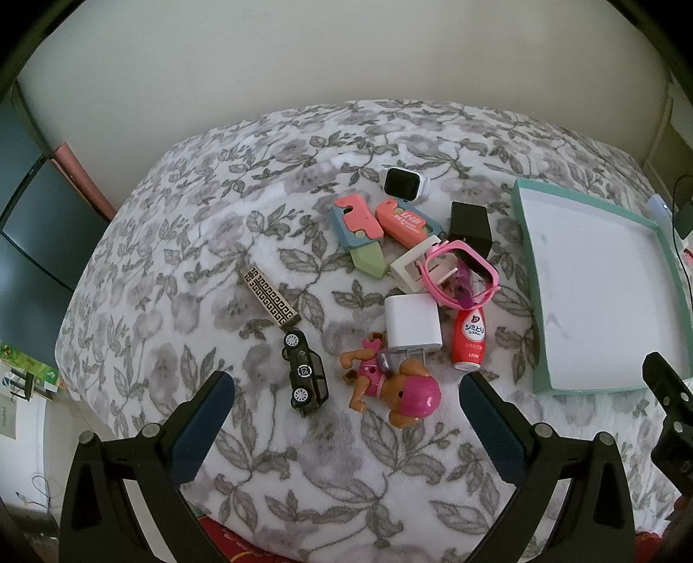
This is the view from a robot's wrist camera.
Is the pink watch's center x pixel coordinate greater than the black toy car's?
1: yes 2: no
1
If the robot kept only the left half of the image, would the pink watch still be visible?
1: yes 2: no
2
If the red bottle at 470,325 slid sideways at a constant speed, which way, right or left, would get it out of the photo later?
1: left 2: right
1
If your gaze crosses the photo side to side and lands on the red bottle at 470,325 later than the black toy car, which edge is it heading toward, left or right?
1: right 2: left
1
